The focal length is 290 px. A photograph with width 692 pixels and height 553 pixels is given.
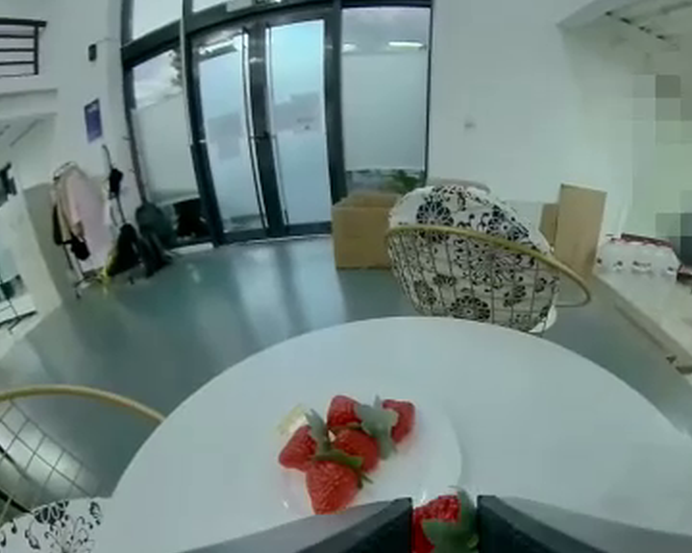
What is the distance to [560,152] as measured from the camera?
8.285ft

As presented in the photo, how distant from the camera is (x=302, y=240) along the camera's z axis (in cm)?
354.3

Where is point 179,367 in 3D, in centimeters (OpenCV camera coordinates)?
(-103.2, 48.9, 171.6)

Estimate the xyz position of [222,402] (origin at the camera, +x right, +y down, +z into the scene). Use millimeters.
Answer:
(-125, 113, 270)

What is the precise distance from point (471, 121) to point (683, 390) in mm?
2891

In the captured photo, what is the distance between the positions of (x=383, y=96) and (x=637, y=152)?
9.382 feet

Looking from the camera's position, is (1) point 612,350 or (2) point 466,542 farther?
(1) point 612,350

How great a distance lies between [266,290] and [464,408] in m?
2.355

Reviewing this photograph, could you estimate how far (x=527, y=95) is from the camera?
2.427 m

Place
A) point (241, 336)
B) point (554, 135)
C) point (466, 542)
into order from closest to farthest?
1. point (466, 542)
2. point (241, 336)
3. point (554, 135)

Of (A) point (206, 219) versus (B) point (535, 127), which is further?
(A) point (206, 219)

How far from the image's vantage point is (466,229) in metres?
0.477

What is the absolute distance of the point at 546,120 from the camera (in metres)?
2.458

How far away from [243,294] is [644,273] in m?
4.489

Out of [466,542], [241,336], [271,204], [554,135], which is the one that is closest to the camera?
[466,542]

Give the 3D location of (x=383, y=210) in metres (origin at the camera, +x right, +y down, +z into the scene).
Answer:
(0.269, -0.508, 2.277)

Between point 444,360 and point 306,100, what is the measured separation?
3.477m

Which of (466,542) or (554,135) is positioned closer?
(466,542)

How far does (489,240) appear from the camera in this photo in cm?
45.5

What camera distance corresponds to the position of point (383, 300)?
204.6cm

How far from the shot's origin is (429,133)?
2822 millimetres

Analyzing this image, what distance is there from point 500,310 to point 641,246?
3740 mm

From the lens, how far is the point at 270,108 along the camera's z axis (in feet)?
10.444
